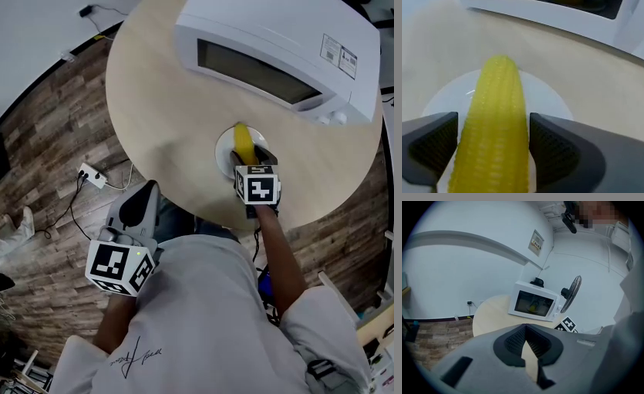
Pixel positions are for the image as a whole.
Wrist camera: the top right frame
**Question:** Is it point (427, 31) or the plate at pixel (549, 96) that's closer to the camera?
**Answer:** The plate at pixel (549, 96).

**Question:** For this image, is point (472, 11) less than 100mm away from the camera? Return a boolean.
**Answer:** False

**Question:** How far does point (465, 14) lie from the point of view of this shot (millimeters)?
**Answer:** 236mm.

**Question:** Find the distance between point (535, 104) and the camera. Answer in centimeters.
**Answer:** 13.8cm.

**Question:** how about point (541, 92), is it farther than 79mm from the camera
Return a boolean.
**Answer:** True

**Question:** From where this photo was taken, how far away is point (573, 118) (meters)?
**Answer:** 0.141m.

